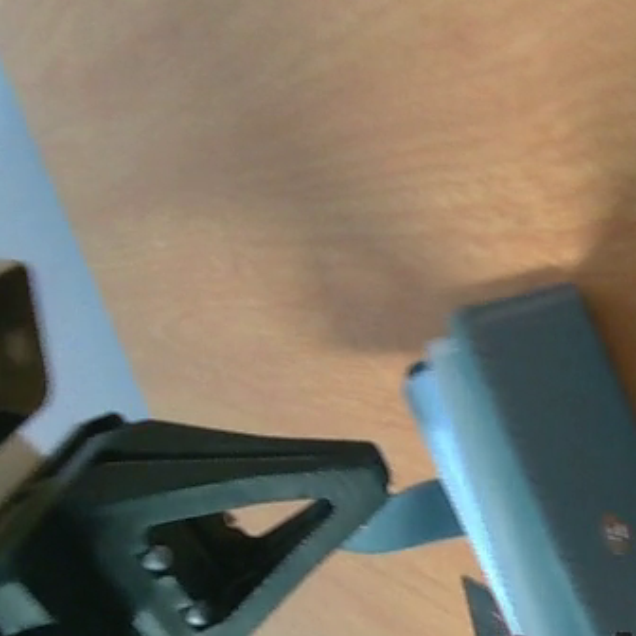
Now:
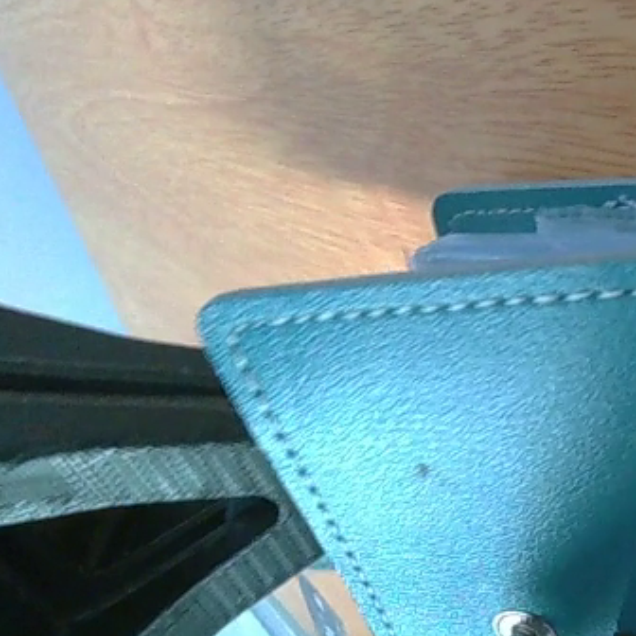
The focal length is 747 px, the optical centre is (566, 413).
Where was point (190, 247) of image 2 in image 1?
[254, 398]
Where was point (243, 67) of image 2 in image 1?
[303, 281]
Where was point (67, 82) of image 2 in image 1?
[167, 299]
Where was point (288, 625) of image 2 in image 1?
out of view
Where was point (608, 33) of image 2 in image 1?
[472, 257]
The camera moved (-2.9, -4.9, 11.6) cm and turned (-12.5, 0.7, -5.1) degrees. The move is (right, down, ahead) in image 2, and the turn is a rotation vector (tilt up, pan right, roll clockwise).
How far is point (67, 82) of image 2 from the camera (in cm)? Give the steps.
In image 1: (167, 299)
Lens distortion: too large to triangulate
Estimated depth ≈ 31.3 cm
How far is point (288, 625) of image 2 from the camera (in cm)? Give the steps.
In image 1: out of view, so can't triangulate
Estimated depth ≈ 56.9 cm
